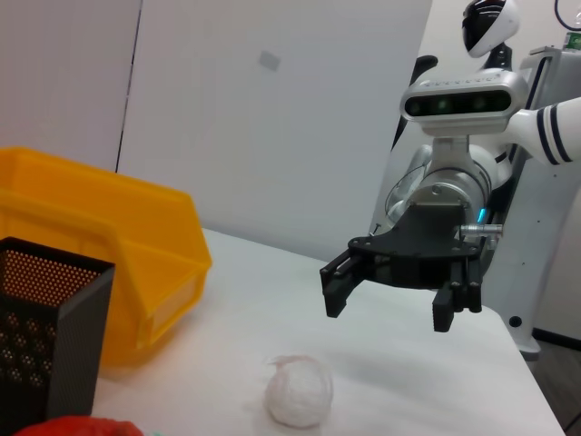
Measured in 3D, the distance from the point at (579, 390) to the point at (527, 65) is 141.2 cm.
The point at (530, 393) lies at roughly 55.5 cm from the camera.
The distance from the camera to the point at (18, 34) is 58.9 cm.
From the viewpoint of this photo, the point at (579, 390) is 240.4 cm away.
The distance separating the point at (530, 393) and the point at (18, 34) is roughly 64.2 cm.
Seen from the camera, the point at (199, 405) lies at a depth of 41.0 cm.
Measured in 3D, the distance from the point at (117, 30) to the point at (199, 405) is 54.3 cm.
